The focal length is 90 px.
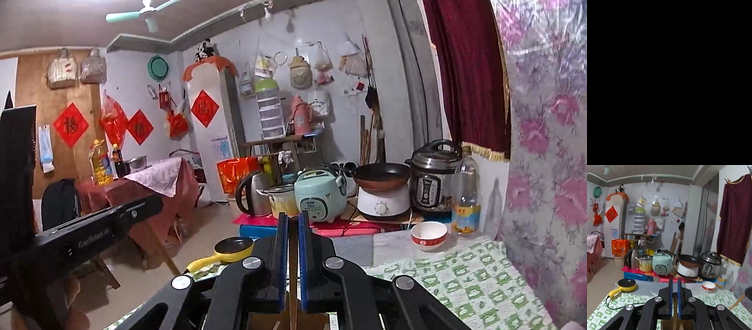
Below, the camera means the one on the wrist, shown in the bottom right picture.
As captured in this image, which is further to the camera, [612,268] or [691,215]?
[691,215]

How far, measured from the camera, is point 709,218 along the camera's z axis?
7.136 feet

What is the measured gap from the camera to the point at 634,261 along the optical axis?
3.181 feet

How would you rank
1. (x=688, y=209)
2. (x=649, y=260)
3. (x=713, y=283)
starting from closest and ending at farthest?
1. (x=713, y=283)
2. (x=649, y=260)
3. (x=688, y=209)

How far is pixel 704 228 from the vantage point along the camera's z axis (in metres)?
2.209

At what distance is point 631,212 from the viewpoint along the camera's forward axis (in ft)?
7.335

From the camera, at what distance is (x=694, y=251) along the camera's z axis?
2.335 m

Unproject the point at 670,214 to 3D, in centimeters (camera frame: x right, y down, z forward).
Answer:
(1.9, -87.0, 230.9)

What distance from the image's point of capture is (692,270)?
86.1 cm

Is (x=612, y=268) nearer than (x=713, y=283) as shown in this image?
No

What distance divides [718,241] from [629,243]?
1.778 m

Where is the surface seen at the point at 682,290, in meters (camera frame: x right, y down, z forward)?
(0.014, 0.046, 0.090)

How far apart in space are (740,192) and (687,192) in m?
1.790

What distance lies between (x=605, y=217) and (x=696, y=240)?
2476 millimetres

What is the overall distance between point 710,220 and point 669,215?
3.499ft

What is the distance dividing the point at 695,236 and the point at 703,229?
29.9 cm

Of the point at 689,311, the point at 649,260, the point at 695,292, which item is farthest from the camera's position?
the point at 649,260

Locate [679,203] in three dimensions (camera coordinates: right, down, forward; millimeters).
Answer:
(242, -1145, 2226)

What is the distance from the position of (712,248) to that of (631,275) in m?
1.138

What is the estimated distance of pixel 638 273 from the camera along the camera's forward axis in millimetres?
905

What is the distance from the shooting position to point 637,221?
1.988 metres

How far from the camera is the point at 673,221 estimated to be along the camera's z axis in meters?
2.355

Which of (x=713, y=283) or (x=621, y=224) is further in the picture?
(x=621, y=224)
